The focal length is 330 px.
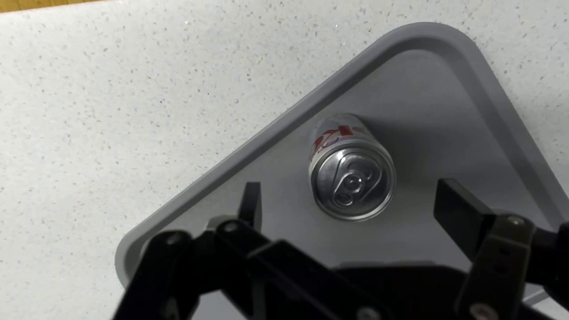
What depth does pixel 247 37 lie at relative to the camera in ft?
0.936

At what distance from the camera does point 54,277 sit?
37.7 cm

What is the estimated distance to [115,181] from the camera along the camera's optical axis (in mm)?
334

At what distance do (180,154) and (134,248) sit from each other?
0.386 ft

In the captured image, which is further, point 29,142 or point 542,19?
point 29,142

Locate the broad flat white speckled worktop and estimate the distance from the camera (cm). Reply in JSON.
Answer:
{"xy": [110, 111], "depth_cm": 31.3}

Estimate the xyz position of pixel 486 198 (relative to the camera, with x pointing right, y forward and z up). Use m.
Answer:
(0.193, 0.315, -0.037)

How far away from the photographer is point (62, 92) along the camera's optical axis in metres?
0.310

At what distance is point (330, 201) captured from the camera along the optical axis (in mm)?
207

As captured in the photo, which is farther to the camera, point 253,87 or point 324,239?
point 324,239

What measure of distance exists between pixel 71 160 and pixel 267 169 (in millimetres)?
200

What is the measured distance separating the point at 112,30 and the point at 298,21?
16.5 centimetres

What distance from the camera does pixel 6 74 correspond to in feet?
1.015

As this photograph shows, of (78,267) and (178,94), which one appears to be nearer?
(178,94)

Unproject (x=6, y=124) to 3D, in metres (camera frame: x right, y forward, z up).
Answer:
(-0.279, 0.325, 0.036)

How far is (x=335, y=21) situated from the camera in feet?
0.909

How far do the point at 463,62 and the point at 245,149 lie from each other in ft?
0.664

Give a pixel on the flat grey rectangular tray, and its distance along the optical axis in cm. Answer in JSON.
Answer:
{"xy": [426, 33], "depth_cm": 26.7}

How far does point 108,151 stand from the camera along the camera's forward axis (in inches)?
12.79
